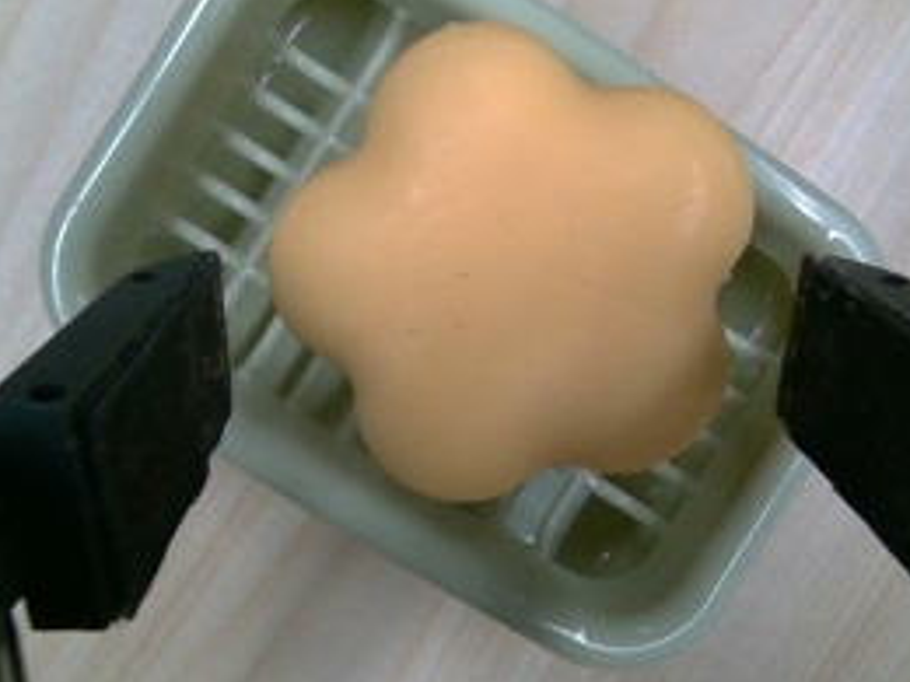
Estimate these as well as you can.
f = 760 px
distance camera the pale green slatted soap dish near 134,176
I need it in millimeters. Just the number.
114
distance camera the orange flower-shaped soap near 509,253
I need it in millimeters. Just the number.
80
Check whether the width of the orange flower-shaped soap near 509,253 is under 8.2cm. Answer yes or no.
yes
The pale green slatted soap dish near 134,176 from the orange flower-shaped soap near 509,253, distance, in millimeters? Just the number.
65
